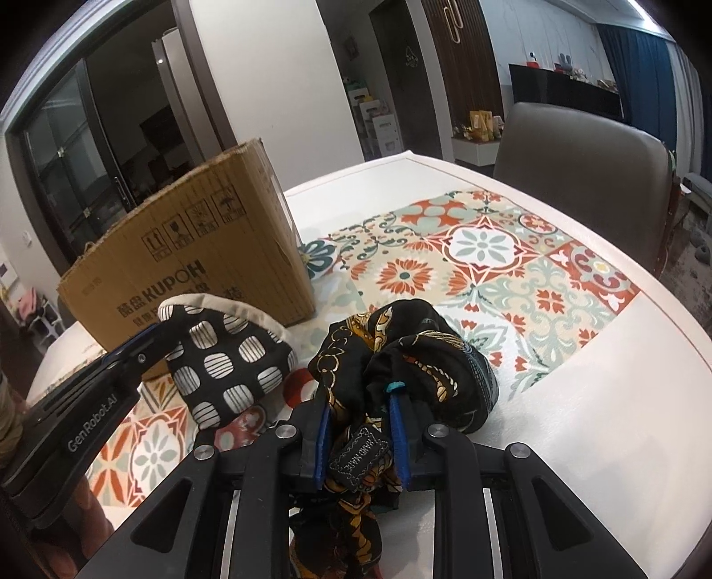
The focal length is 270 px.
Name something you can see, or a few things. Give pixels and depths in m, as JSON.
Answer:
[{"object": "white table", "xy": [579, 423], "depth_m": 0.117}, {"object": "patterned floral mat", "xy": [485, 250], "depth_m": 0.253}, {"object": "open brown cardboard box", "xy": [196, 250], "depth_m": 0.167}]

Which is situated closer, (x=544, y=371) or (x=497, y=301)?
(x=544, y=371)

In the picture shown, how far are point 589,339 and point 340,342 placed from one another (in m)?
0.183

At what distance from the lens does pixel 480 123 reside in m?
1.770

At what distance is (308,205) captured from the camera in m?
0.468

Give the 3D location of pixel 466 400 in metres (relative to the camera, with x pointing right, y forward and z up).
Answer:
(0.044, 0.103, -0.039)

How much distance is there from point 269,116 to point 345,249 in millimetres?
1210

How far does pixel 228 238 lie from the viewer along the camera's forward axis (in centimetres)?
17.0

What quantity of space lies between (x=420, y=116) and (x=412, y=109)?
0.552 ft

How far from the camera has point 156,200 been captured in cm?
13.5

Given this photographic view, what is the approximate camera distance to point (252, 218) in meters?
0.167

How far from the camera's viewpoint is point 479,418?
4.31 inches

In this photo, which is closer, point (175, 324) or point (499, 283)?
point (175, 324)

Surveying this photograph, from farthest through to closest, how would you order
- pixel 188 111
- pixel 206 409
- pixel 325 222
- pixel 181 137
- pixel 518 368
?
pixel 181 137, pixel 188 111, pixel 325 222, pixel 518 368, pixel 206 409

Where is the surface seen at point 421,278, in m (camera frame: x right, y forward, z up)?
(0.056, 0.246, 0.026)

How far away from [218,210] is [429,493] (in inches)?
8.37

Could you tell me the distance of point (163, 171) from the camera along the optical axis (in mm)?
2611

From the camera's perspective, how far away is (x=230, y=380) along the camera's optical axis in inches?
5.90
